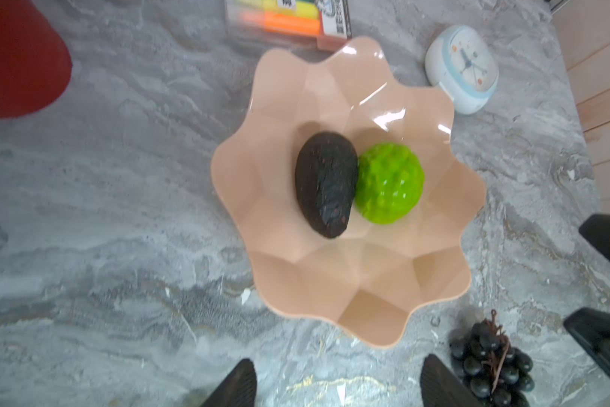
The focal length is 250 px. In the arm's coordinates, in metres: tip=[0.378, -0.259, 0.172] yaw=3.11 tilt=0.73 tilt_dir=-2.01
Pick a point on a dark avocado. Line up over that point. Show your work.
Dark avocado: pixel (326, 165)
Going straight down, the gripper lands at: (279, 316)
Gap right in the image ~ 0.026 m
Gap up in the image ~ 0.120 m
Image right, in the arm's axes = (cos(yaw), sin(yaw)) = (cos(3.11), sin(3.11)) = (-1.000, 0.032)
Image up, in the arm's axes = (-sin(yaw), cos(yaw)) = (-0.032, -1.000)
Move = gap right * image right + gap up * image up = 0.026 * (-1.000, 0.032) + 0.120 * (-0.032, -1.000) = (-0.030, -0.119) m
Target = tip + move = (0.378, -0.259) + (-0.030, -0.119) = (0.348, -0.378) m
Length of the move = sqrt((-0.030)**2 + (-0.119)**2) = 0.123 m
Lined up before the move (within 0.02 m)? 0.123 >= 0.02, so no
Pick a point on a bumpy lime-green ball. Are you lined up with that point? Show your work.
Bumpy lime-green ball: pixel (391, 176)
Going straight down, the gripper lands at: (279, 316)
Gap right in the image ~ 0.081 m
Gap up in the image ~ 0.114 m
Image right, in the arm's axes = (cos(yaw), sin(yaw)) = (cos(3.11), sin(3.11)) = (-1.000, 0.032)
Image up, in the arm's axes = (-sin(yaw), cos(yaw)) = (-0.032, -1.000)
Move = gap right * image right + gap up * image up = 0.081 * (-1.000, 0.032) + 0.114 * (-0.032, -1.000) = (-0.085, -0.111) m
Target = tip + move = (0.378, -0.259) + (-0.085, -0.111) = (0.293, -0.370) m
Length of the move = sqrt((-0.085)**2 + (-0.111)**2) = 0.140 m
Lined up (within 0.02 m)? 0.140 >= 0.02, so no
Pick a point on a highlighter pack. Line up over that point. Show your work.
Highlighter pack: pixel (311, 17)
Going straight down, the gripper lands at: (279, 316)
Gap right in the image ~ 0.019 m
Gap up in the image ~ 0.294 m
Image right, in the arm's axes = (cos(yaw), sin(yaw)) = (cos(3.11), sin(3.11)) = (-1.000, 0.032)
Image up, in the arm's axes = (-sin(yaw), cos(yaw)) = (-0.032, -1.000)
Move = gap right * image right + gap up * image up = 0.019 * (-1.000, 0.032) + 0.294 * (-0.032, -1.000) = (-0.028, -0.293) m
Target = tip + move = (0.378, -0.259) + (-0.028, -0.293) = (0.350, -0.552) m
Length of the move = sqrt((-0.028)**2 + (-0.293)**2) = 0.294 m
Lined up before the move (within 0.02 m)? 0.294 >= 0.02, so no
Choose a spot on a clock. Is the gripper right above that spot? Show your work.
Clock: pixel (461, 65)
Going straight down, the gripper lands at: (279, 316)
Gap right in the image ~ 0.218 m
Gap up in the image ~ 0.289 m
Image right, in the arm's axes = (cos(yaw), sin(yaw)) = (cos(3.11), sin(3.11)) = (-1.000, 0.032)
Image up, in the arm's axes = (-sin(yaw), cos(yaw)) = (-0.032, -1.000)
Move = gap right * image right + gap up * image up = 0.218 * (-1.000, 0.032) + 0.289 * (-0.032, -1.000) = (-0.227, -0.282) m
Target = tip + move = (0.378, -0.259) + (-0.227, -0.282) = (0.151, -0.541) m
Length of the move = sqrt((-0.227)**2 + (-0.282)**2) = 0.362 m
Lined up (within 0.02 m)? 0.362 >= 0.02, so no
